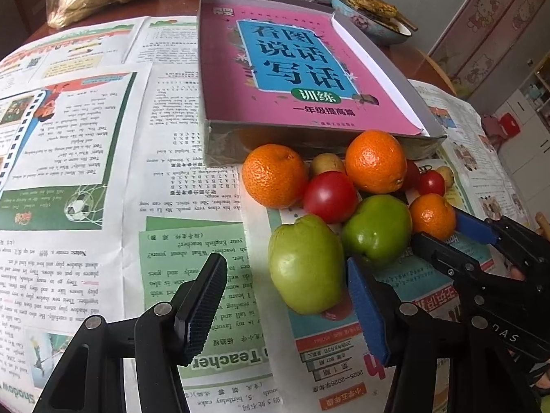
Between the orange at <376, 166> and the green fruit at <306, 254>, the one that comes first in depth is the green fruit.
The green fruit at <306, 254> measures 0.04 m across.
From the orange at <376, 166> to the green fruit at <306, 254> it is 0.07 m.
